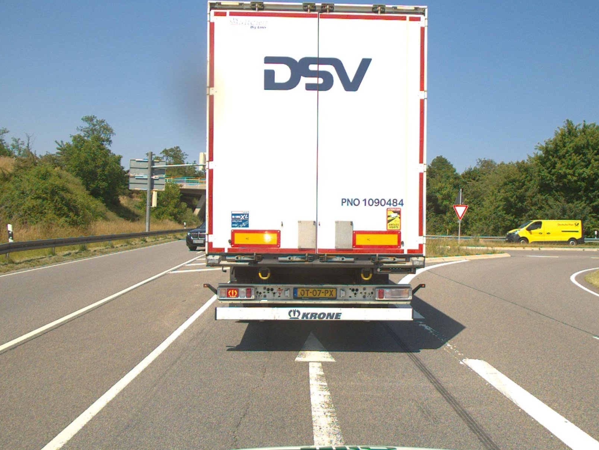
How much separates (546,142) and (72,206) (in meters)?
39.2

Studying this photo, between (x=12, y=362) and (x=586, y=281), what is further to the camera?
(x=586, y=281)

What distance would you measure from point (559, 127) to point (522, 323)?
4803cm

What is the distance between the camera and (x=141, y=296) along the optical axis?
1251 cm

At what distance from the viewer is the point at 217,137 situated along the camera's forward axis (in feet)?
23.3

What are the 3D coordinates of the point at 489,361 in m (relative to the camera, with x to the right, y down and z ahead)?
(2.14, 1.47, 6.78)

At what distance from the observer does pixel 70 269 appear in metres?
19.1

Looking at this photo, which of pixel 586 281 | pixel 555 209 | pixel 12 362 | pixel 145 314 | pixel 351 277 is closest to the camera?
pixel 12 362

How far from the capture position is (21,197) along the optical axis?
34.5 meters

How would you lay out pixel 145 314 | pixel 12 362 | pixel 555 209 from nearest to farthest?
pixel 12 362 → pixel 145 314 → pixel 555 209

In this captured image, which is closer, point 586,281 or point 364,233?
point 364,233

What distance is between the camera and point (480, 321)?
380 inches

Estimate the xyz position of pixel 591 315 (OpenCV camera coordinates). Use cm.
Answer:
(522, 155, 1067)

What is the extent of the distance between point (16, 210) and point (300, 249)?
30680 mm

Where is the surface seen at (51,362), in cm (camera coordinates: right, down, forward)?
(-267, 141, 660)

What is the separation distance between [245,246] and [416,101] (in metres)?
2.71

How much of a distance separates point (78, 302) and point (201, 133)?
5904mm

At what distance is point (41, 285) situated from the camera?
47.2ft

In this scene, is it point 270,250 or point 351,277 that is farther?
point 351,277

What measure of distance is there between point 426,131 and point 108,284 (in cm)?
1000

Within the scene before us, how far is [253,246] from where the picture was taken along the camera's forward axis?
694cm

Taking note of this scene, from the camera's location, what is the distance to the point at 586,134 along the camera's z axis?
5057 centimetres

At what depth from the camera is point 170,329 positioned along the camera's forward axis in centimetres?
875
